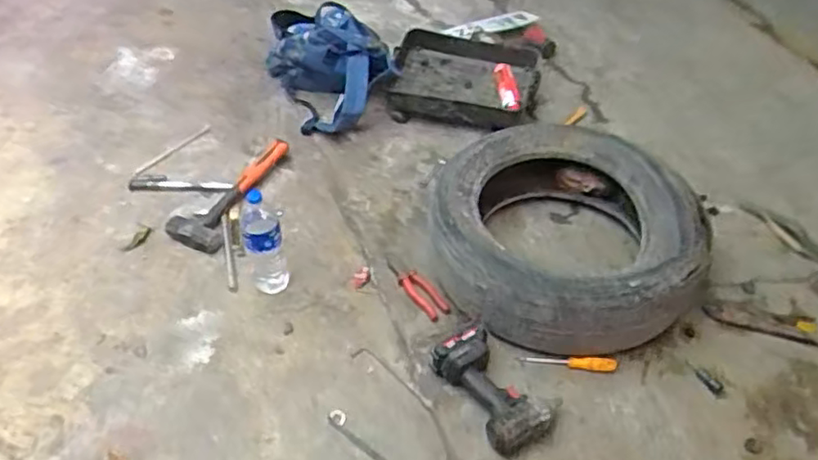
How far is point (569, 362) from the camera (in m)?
1.276
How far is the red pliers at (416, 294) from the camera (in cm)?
142.5
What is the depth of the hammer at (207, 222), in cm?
161.6
